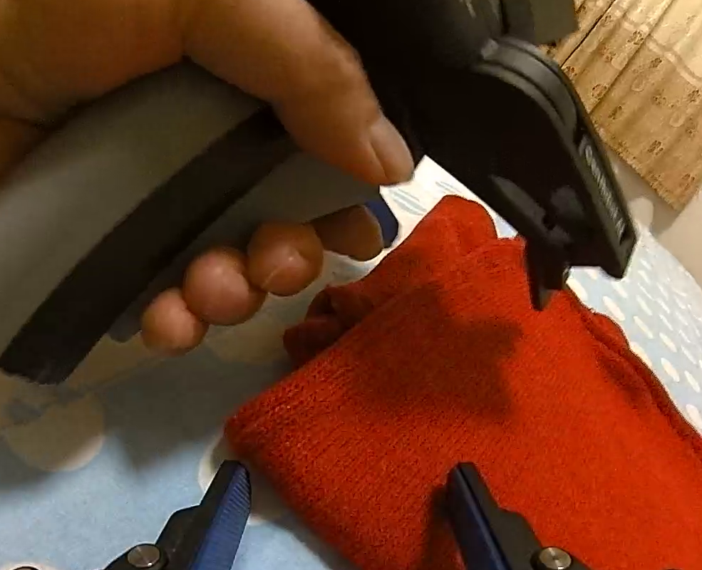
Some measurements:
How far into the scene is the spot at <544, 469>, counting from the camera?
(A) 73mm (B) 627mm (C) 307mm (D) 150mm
D
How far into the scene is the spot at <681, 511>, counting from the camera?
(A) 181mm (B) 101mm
A
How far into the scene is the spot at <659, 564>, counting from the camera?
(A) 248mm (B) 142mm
B
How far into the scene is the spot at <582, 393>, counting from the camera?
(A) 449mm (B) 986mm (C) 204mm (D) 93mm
C
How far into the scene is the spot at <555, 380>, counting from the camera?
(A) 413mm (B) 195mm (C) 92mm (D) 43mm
B
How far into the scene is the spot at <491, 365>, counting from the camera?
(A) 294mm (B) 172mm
B
